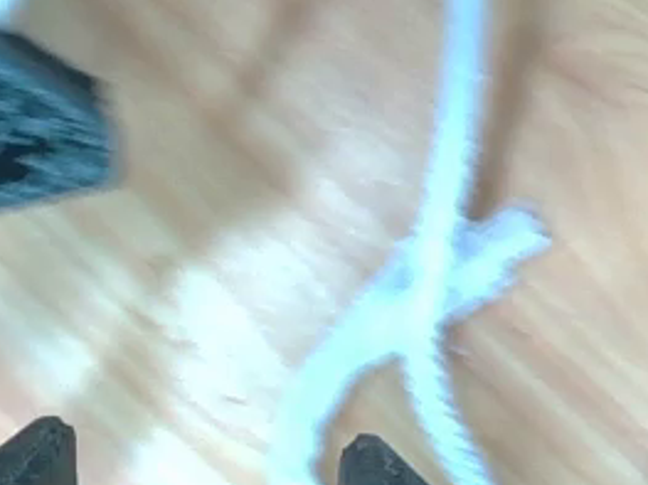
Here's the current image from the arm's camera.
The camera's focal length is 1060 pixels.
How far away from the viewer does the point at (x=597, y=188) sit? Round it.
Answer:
The depth is 21 cm.
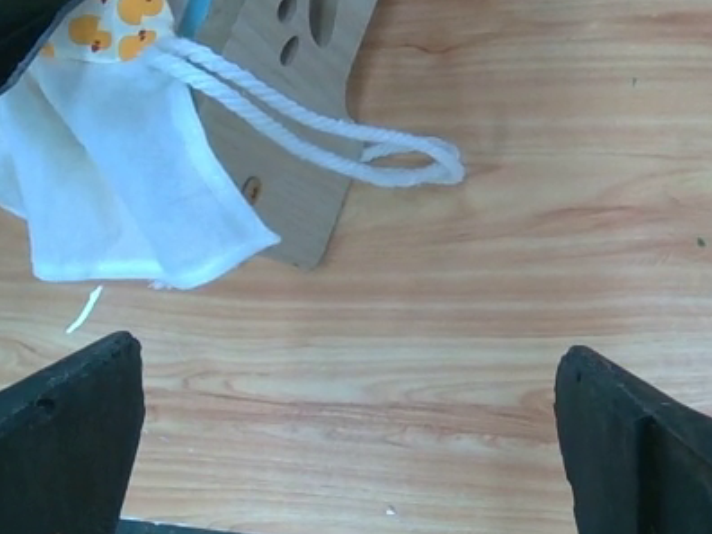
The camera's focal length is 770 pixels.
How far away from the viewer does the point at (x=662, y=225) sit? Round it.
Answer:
The depth is 35 cm.
